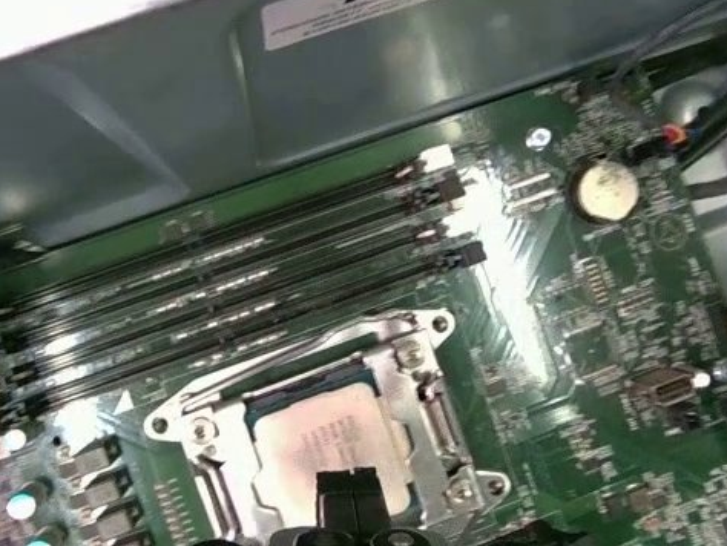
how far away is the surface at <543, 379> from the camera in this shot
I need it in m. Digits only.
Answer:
0.205
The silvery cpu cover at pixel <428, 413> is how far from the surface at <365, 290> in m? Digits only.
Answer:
0.043
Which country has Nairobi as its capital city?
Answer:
Nairobi is the capital of Kenya.
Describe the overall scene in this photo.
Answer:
The view looks down into an opened computer, showing its motherboard. A processor sits in a metal frame near the bottom, with a row of long dark memory slots above it. A grey metal panel runs along the top, and small electronic parts cover the rest of the board.
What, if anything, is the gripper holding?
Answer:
Nothing that can be seen
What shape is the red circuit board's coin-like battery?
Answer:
The coin-like battery is round, but the circuit board is green, not red.
